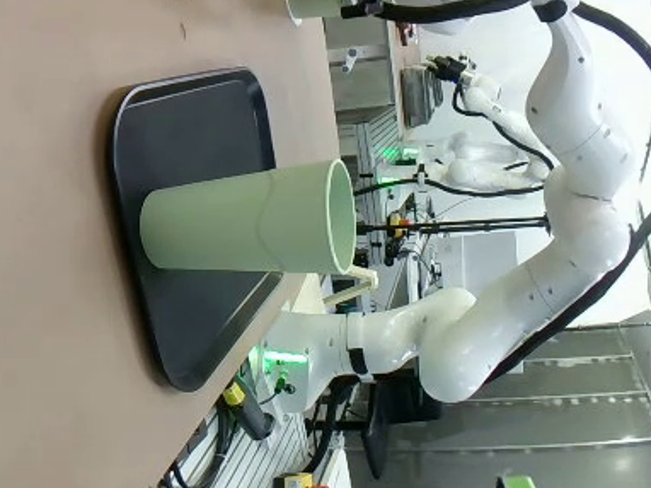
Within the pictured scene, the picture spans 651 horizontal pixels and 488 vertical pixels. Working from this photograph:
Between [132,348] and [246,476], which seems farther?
[246,476]

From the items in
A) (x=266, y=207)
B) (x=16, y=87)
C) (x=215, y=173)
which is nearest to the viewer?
(x=16, y=87)

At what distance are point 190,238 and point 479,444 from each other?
3901 mm

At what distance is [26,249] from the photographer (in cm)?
34.8

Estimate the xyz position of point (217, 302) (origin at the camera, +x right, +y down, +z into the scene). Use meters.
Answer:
(-0.113, 0.061, 0.638)

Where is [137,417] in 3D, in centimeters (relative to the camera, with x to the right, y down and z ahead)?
(-14.7, 13.3, 45.2)

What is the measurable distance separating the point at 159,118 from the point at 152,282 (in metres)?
0.143

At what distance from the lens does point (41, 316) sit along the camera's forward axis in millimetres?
358

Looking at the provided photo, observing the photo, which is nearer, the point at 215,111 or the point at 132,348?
the point at 132,348

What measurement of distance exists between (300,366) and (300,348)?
0.030 metres

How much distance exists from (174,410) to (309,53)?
69.9 centimetres

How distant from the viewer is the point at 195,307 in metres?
0.594

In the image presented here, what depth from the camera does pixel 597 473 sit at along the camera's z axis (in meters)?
3.544

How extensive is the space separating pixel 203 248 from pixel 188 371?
0.144 m

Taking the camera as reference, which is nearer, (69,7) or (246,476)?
(69,7)

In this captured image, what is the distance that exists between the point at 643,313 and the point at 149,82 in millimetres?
3660

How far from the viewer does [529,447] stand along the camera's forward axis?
3.857m

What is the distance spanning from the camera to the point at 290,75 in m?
0.896

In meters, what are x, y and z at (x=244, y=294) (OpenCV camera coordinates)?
(-0.090, 0.055, 0.683)

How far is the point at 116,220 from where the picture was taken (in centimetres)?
45.0

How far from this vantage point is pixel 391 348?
3.323 feet

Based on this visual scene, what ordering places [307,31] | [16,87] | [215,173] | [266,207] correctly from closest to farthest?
[16,87] < [266,207] < [215,173] < [307,31]

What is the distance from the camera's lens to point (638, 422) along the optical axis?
12.873ft
